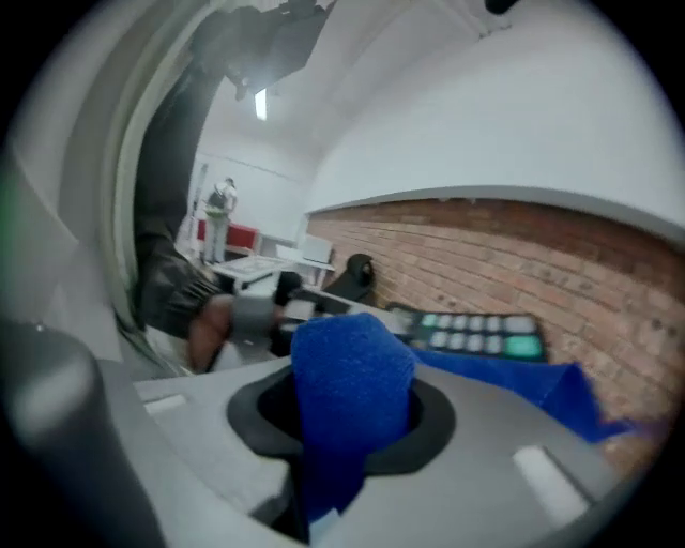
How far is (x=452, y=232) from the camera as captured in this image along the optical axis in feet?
2.144

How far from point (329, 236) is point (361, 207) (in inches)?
30.05

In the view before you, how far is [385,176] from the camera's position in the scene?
0.923 metres

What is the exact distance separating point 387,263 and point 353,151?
1250mm

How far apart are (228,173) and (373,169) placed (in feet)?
11.119

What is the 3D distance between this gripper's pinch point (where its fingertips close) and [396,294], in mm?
882

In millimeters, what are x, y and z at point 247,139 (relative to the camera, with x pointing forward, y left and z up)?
(2596, 2072, 2877)

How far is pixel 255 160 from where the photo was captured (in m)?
2.788

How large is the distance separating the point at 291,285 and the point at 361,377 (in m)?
0.107

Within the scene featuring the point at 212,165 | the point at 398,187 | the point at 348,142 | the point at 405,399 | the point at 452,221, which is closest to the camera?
the point at 405,399

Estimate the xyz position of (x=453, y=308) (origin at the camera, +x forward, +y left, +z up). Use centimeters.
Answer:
(60.8, -46.6, -15.3)

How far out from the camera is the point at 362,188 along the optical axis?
1.180 m

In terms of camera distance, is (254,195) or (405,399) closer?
(405,399)

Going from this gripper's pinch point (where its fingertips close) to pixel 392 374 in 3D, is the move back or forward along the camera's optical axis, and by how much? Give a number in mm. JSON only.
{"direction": "back", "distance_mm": 37}

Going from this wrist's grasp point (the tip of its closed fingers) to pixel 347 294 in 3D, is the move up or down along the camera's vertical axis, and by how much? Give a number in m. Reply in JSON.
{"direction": "down", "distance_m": 0.083}

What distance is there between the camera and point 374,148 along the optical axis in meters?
1.078

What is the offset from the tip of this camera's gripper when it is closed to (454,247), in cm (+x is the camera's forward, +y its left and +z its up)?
(53.2, -49.9, 16.6)

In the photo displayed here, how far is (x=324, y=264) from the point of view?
1.822 metres

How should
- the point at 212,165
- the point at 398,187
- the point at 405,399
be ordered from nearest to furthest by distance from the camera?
the point at 405,399 → the point at 398,187 → the point at 212,165

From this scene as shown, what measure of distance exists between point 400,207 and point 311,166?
3171 millimetres

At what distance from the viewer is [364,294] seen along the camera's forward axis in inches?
34.74

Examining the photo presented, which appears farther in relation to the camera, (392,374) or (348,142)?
(348,142)

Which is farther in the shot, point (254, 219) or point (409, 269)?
point (254, 219)

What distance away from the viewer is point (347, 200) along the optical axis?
1401 mm

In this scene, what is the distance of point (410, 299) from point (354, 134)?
5.842 feet

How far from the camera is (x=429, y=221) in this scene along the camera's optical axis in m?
0.774

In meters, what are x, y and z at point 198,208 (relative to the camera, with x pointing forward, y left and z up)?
(2.458, 2.897, 1.294)
